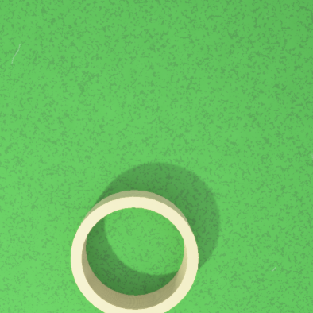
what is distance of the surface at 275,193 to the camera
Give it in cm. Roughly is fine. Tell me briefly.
The depth of the surface at 275,193 is 33 cm.
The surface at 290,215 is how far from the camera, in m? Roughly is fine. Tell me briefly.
From the viewpoint of this photo, the surface at 290,215 is 0.33 m away.
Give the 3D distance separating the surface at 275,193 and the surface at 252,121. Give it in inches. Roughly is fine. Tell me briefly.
The surface at 252,121 lies at a distance from the surface at 275,193 of about 2 in.
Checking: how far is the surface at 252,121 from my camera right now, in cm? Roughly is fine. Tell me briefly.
The distance between the lens and the surface at 252,121 is 32 cm.
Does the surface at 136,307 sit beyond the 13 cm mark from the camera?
Yes.
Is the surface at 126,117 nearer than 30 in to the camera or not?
Yes.
